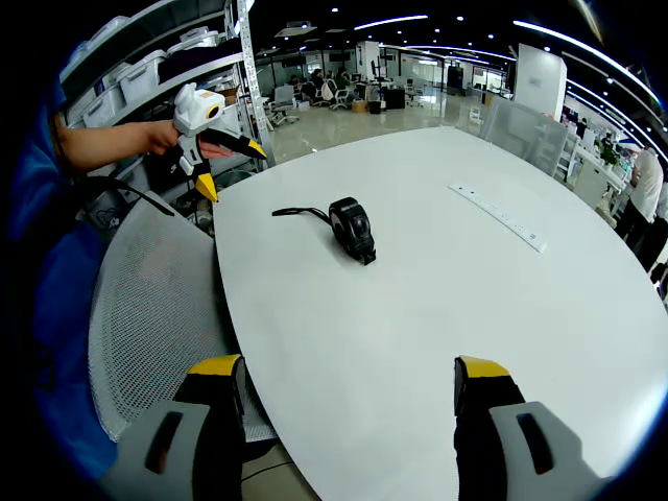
Can you tell if the spot at (176, 272) is closer to the camera than the spot at (379, 114)?
a. Yes b. No
a
The spot at (415, 207) — depth?
a. 6in b. 10in c. 18in
c
Along the viewing direction, how far away is the spot at (423, 392)?
a. 9in b. 15in
a
